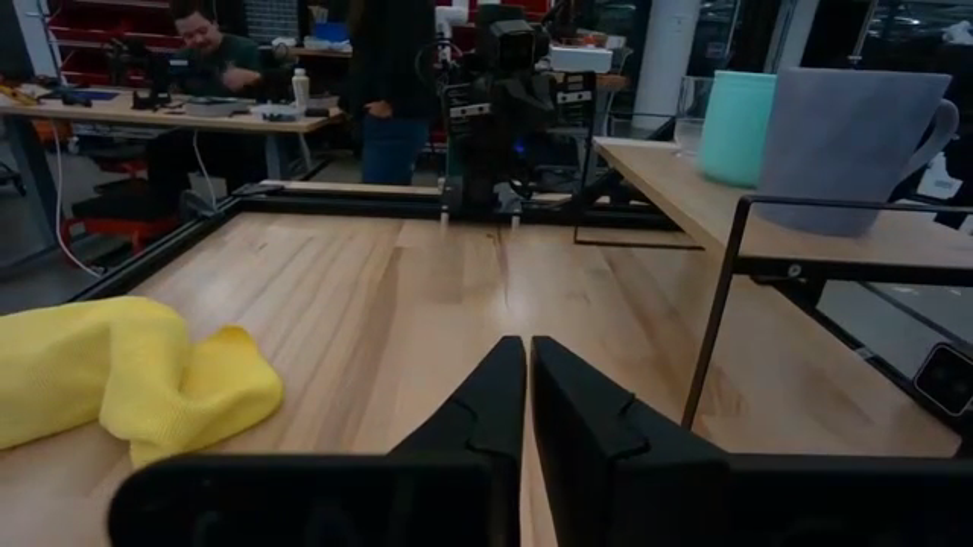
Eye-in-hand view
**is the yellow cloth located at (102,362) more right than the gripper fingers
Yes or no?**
No.

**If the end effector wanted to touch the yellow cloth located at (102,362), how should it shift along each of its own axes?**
27.1 cm left, 10.9 cm down, 19.0 cm forward.

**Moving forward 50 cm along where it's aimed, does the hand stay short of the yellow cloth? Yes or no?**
No.

